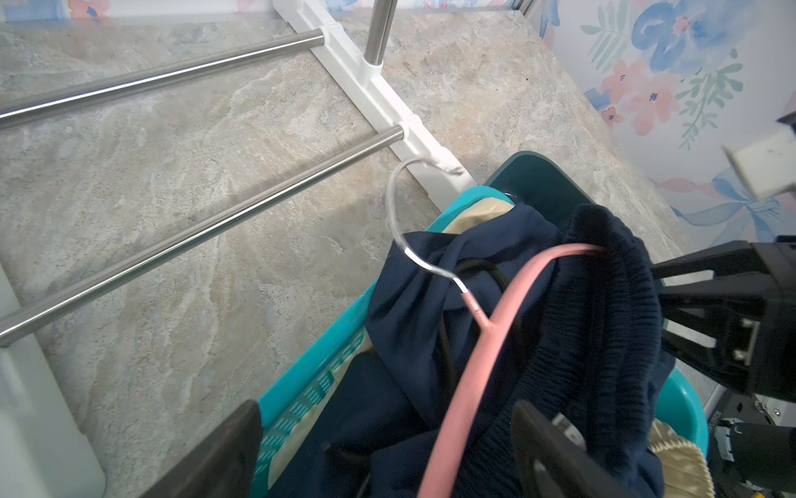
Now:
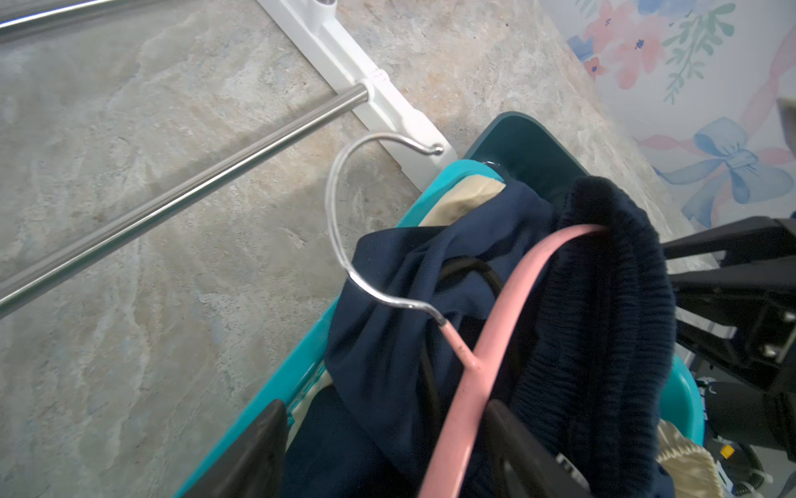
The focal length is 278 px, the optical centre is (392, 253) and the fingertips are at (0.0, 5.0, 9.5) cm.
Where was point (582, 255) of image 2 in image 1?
[581, 270]
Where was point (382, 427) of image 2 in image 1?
[408, 376]
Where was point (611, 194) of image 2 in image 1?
[607, 219]
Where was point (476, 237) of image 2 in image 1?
[486, 242]
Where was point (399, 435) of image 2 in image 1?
[420, 381]
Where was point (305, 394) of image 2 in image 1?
[343, 360]
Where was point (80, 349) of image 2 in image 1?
[169, 316]
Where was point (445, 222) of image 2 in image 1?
[462, 231]
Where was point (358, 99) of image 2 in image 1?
[395, 137]
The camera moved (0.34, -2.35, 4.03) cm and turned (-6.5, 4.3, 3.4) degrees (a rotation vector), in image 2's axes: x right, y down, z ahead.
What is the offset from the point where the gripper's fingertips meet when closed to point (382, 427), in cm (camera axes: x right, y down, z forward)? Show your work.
In image 1: (408, 376)
Lens distortion: small
With the camera's turn undone = (408, 376) rotated by (6.5, -4.3, -3.4) degrees = (393, 339)
Disparity in y = 339 - 427 = -88 px
Pixels from centre = 339 - 253 = 86 px
Depth = (focal length · move down - pixels from centre · move ahead) / disparity = (278 · (-2.35) - 86 · 4.03) / (-88) = (-653.3 - 346.58) / (-88) = -999.88 / (-88) = 11.4 cm
Right of the camera ≈ -0.4 cm
Down from the camera ≈ 6.7 cm
Offset = (right, down, depth) - fingertips = (-0.4, 6.7, 11.4) - (0.0, 5.0, 9.5) = (-0.4, 1.7, 1.9) cm
If I closed now, would that point be between the fingertips? no
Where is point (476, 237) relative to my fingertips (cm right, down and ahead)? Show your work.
In image 1: (486, 242)
Lens distortion: small
With the camera's turn undone = (486, 242) rotated by (6.5, -4.3, -3.4) degrees = (463, 206)
Disparity in y = 206 - 237 = -31 px
Pixels from centre = 206 - 253 = -47 px
Depth = (focal length · move down - pixels from centre · move ahead) / disparity = (278 · (-2.35) - (-47) · 4.03) / (-31) = (-653.3 - (-189.41)) / (-31) = -463.89 / (-31) = 15.0 cm
Right of the camera = (x - centre x) · depth / focal length = (476 - 392) · 15.0 / 278 = 4.5 cm
Down from the camera = (y - centre y) · depth / focal length = (237 - 253) · 15.0 / 278 = -0.9 cm
Offset = (right, down, depth) - fingertips = (4.5, -0.9, 15.0) - (0.0, 5.0, 9.5) = (4.5, -5.9, 5.5) cm
If I closed now, would that point be between the fingertips? no
